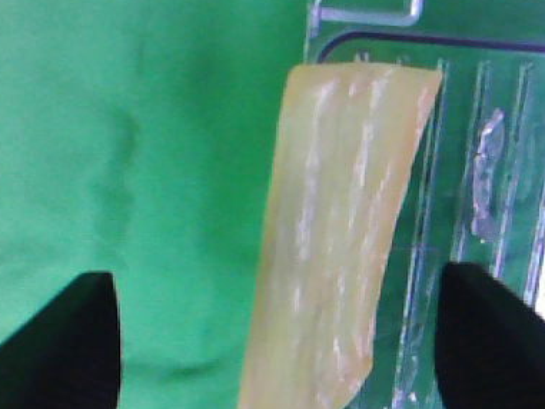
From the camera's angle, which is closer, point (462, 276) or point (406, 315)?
point (462, 276)

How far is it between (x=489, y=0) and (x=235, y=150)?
0.078 meters

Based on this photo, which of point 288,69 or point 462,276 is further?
point 288,69

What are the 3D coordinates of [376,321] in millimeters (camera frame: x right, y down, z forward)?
(30, 33, 209)

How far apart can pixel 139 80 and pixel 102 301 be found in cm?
8.9

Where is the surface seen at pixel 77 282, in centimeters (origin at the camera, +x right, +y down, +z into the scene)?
(-3.1, 1.2, 11.4)

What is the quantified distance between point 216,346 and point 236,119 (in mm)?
69

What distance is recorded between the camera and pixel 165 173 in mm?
194

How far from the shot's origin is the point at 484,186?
0.641 ft

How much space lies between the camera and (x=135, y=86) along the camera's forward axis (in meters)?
0.185

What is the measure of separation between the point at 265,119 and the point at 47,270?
7.6 cm

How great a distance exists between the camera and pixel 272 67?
0.184 meters

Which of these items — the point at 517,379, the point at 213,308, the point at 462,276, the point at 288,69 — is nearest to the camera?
the point at 517,379

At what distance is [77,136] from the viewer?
0.190 meters

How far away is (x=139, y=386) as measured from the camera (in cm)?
21.7

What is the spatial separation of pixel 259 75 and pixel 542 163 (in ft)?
0.266

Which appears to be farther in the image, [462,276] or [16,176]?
[16,176]

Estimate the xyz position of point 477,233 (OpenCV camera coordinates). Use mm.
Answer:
(57, 8, 200)

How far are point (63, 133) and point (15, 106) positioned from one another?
0.047 ft

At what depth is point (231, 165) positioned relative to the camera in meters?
0.193

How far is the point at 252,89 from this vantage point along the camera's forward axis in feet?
0.611

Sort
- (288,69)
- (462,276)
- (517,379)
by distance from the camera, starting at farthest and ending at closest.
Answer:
1. (288,69)
2. (462,276)
3. (517,379)

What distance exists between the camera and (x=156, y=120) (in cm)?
18.9
